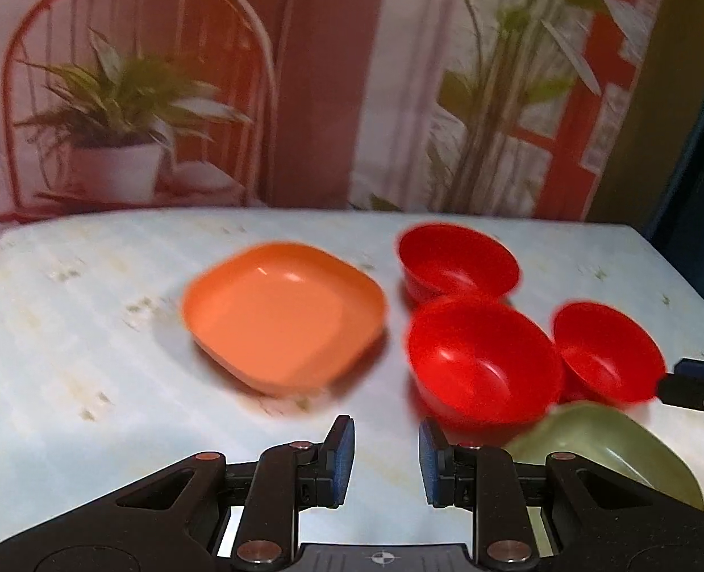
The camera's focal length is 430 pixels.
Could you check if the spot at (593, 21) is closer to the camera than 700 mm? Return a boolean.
true
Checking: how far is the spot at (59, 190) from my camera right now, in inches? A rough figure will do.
About 21 in from the camera.
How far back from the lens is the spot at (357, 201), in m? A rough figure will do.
Approximately 0.61 m.
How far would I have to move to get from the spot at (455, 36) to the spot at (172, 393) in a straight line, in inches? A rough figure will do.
My estimate is 20 in.
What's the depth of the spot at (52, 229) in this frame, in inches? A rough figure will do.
I'd say 17 in.
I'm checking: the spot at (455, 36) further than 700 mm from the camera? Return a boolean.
false
